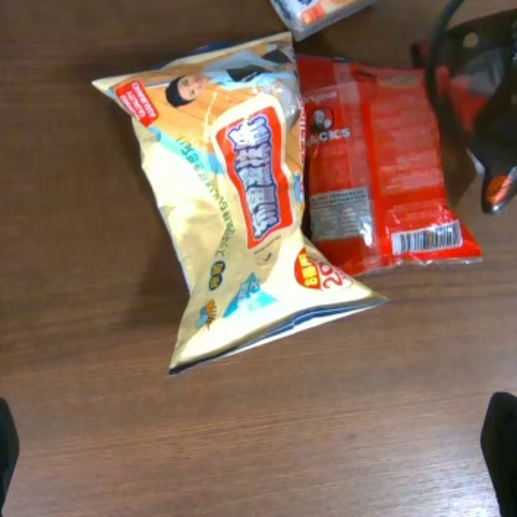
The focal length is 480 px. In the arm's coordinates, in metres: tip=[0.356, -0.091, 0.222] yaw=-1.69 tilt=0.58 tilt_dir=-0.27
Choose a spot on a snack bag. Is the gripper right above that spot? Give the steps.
Snack bag: at (214, 109)
Spot straight below the gripper: (219, 347)
Error right in the image: about -0.006 m
Error up in the image: about 0.141 m
Image right, in the arm's axes = (cos(yaw), sin(yaw)) = (cos(-1.69), sin(-1.69)) = (-0.119, -0.993)
Image up, in the arm's axes = (-sin(yaw), cos(yaw)) = (0.993, -0.119)
Move = error right * image right + error up * image up = -0.006 * (-0.119, -0.993) + 0.141 * (0.993, -0.119) = (0.141, -0.011) m
Goal = tip + move = (0.356, -0.091) + (0.141, -0.011) = (0.497, -0.102) m
Distance to move = sqrt(0.141^2 + (-0.011)^2) = 0.141 m
Lined up (within 0.02 m)? 0.141 >= 0.02, so no
